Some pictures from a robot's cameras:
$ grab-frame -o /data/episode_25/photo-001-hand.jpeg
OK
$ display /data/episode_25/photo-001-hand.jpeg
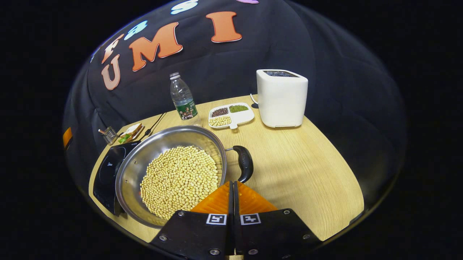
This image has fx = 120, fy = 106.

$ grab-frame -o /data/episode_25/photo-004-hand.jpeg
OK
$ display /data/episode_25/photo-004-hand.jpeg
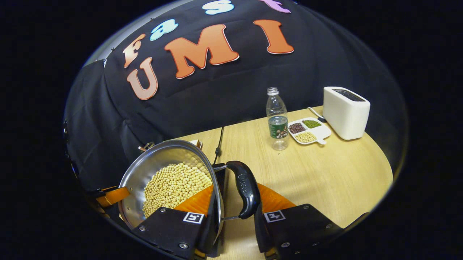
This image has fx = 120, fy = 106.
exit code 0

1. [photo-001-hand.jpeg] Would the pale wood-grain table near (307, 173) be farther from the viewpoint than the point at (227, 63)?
No.
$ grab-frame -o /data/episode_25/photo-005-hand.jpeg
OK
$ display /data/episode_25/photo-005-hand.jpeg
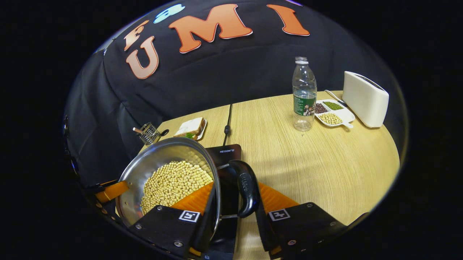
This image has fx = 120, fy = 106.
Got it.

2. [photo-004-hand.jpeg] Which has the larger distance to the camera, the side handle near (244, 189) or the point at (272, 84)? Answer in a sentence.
The farther one is the point at (272, 84).
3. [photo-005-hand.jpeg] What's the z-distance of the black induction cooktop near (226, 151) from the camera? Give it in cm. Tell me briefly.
Somewhere near 24.2 cm.
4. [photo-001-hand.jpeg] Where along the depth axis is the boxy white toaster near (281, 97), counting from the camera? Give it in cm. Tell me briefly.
24.6 cm from the camera.
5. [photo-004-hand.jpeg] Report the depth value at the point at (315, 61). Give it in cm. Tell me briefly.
Close to 38.7 cm.
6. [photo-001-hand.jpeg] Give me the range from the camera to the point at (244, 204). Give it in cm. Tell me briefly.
Approximately 8.6 cm.
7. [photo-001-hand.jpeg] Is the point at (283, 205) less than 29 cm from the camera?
Yes.
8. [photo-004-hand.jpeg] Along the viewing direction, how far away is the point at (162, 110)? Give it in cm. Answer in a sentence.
The depth is 61.3 cm.
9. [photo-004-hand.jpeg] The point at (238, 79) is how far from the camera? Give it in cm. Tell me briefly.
Depth: 51.3 cm.
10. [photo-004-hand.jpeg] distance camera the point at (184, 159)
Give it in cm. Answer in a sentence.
It's 21.7 cm away.
